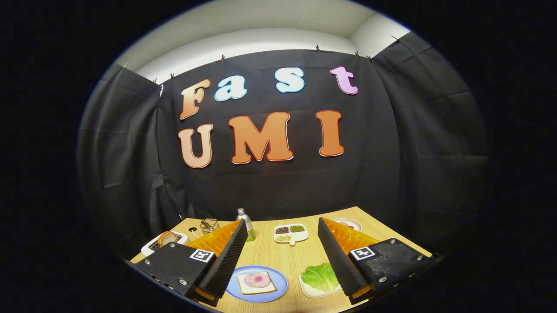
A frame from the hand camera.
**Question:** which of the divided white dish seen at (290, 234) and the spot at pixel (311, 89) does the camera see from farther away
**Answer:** The spot at pixel (311, 89)

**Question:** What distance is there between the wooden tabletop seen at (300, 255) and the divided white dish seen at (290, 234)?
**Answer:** 15.7 centimeters

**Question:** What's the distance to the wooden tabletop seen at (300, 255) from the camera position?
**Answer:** 42.8 centimeters

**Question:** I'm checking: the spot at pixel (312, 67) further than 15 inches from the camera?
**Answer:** Yes

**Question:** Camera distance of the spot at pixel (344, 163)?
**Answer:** 80.0 centimeters

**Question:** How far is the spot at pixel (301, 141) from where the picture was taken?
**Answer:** 79.4 centimeters

